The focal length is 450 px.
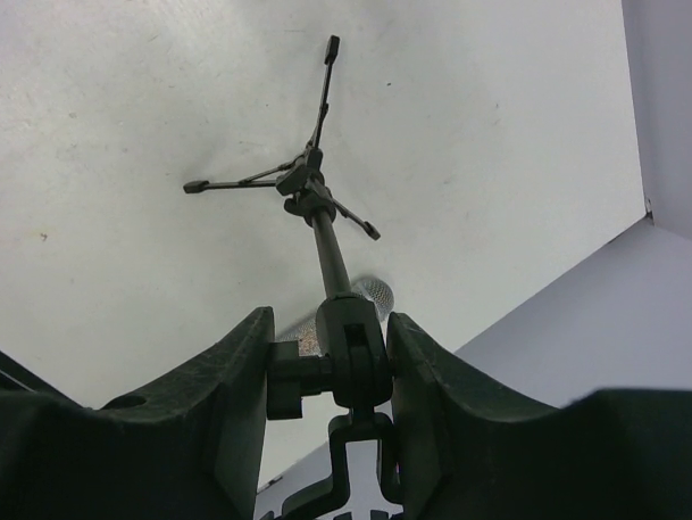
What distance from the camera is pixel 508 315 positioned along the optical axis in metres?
0.643

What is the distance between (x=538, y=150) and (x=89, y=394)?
554mm

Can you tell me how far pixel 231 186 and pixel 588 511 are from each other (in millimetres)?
400

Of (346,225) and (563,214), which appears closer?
(346,225)

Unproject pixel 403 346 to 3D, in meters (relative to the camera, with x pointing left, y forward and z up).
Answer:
(-0.014, 0.111, -0.021)

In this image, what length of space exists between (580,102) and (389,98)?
0.780ft

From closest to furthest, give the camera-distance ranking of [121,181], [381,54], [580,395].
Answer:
1. [121,181]
2. [381,54]
3. [580,395]

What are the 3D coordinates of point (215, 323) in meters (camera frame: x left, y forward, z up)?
(0.137, 0.466, -0.067)

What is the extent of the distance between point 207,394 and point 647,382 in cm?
58.3

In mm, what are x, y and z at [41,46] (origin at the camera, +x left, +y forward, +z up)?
(220, 317, 154)

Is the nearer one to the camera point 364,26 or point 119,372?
point 364,26

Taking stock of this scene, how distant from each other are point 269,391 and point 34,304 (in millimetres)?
375

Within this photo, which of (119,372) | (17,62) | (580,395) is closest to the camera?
(17,62)

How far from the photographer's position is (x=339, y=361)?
127 millimetres

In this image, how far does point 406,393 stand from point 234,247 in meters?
0.367

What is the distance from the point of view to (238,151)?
0.398 metres

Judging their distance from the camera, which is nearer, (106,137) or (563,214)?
(106,137)

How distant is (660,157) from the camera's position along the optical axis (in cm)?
56.8

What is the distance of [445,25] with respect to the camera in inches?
16.27

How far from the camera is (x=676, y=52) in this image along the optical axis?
467mm

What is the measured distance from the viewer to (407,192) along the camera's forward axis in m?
0.478

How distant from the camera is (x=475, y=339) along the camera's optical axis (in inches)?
25.85

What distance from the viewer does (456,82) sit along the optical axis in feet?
1.449
